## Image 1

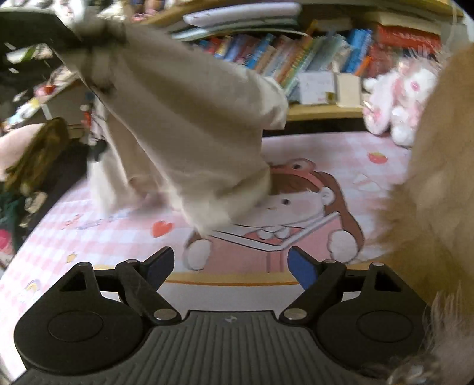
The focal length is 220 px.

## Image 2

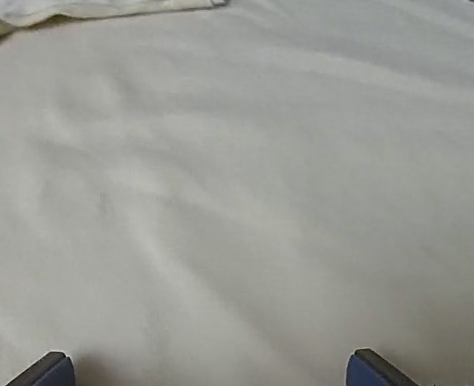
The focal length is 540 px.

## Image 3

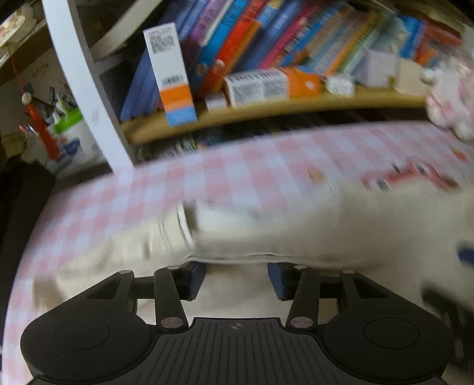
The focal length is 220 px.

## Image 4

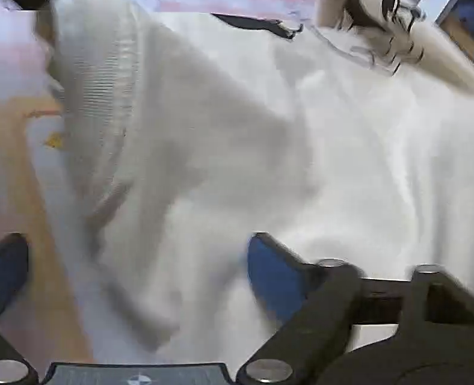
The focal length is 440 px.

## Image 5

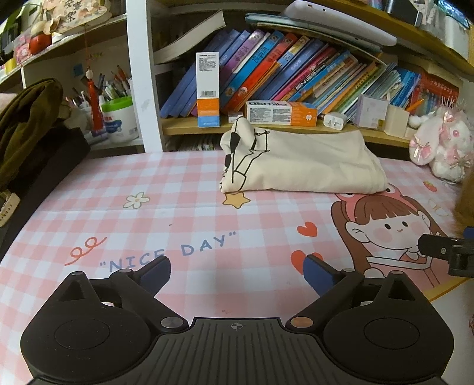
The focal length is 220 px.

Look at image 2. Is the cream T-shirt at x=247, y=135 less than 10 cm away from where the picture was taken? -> no
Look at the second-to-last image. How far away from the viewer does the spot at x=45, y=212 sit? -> The spot at x=45, y=212 sits about 16.9 cm away.
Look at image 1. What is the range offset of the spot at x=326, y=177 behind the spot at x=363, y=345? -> Approximately 26.3 cm.
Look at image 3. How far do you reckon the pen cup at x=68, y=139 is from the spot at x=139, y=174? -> Best guess: 18.4 cm.
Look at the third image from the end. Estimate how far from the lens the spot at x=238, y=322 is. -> Looks like 6.1 cm.
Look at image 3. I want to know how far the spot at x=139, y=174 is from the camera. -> Its depth is about 29.2 cm.
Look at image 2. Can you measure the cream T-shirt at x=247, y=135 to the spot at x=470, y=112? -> Somewhere around 11.1 cm.
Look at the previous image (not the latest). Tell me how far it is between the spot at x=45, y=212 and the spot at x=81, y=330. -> It comes to 5.6 cm.
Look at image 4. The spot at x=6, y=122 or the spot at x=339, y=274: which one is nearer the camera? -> The spot at x=339, y=274 is nearer.
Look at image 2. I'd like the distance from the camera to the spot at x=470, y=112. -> 24.1 cm.
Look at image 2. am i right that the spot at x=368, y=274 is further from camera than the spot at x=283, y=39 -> no
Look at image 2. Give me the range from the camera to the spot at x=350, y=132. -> That's 22.6 cm.
